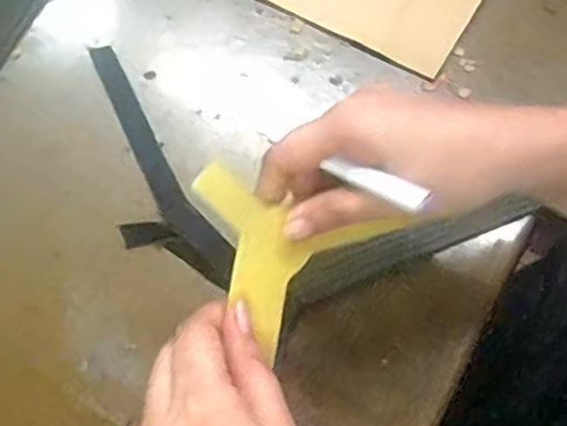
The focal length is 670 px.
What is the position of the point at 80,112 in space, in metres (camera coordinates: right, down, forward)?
(-0.138, -0.070, 0.463)

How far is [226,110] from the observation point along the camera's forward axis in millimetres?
454

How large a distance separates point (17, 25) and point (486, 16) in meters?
0.34

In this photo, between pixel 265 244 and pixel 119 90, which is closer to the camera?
pixel 265 244

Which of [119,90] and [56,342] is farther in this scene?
[119,90]

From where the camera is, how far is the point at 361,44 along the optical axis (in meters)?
0.46

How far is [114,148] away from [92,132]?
0.069ft

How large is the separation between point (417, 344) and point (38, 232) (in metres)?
0.24

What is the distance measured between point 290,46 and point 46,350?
248mm

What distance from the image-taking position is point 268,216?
1.055 ft

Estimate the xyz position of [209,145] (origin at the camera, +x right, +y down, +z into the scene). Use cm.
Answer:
(-4.8, -4.6, 44.2)

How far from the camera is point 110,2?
0.49 meters

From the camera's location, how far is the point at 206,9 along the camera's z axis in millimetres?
488

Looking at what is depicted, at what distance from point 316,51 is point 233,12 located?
0.235 feet

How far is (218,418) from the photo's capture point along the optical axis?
257 millimetres

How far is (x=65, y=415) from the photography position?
391mm

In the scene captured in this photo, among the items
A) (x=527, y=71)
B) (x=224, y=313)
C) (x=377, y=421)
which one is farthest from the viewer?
(x=527, y=71)

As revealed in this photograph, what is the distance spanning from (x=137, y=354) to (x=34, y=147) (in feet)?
0.52

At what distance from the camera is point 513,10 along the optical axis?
46.7cm

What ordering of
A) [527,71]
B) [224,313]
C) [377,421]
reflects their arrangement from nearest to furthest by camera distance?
1. [224,313]
2. [377,421]
3. [527,71]

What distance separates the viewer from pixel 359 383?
1.251 ft

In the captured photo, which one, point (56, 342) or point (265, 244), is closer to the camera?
point (265, 244)

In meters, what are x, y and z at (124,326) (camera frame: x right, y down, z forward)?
(-0.090, 0.062, 0.403)
